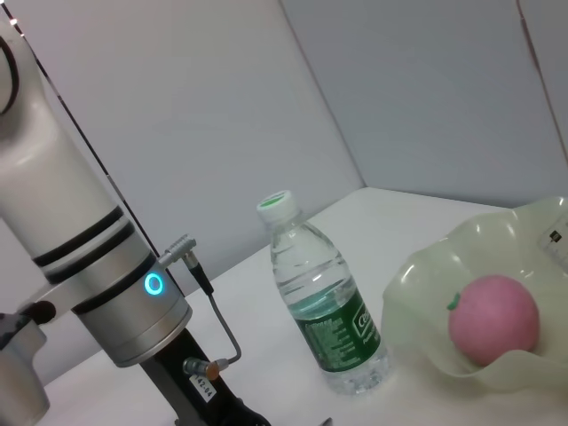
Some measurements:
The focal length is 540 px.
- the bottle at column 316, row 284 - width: 57 millimetres.
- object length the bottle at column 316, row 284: 181 millimetres.
